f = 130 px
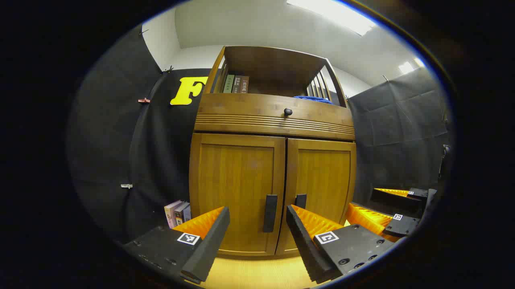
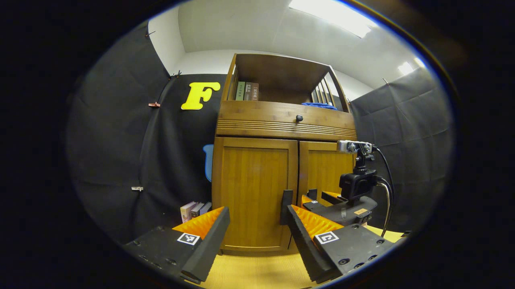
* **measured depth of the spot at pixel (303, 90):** 906 millimeters
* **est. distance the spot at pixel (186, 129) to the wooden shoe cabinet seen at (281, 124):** 709 millimeters
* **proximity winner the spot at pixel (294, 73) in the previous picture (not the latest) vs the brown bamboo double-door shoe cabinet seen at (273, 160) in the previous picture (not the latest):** the brown bamboo double-door shoe cabinet seen at (273, 160) in the previous picture (not the latest)
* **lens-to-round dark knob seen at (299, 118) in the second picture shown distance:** 426 millimeters
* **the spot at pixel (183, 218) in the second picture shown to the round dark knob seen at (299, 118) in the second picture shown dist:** 709 millimeters
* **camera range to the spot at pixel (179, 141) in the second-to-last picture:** 750 millimeters
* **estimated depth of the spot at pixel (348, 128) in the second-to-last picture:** 389 millimeters
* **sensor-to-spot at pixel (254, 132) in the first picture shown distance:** 371 millimeters
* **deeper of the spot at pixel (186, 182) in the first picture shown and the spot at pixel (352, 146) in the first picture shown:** the spot at pixel (186, 182) in the first picture shown
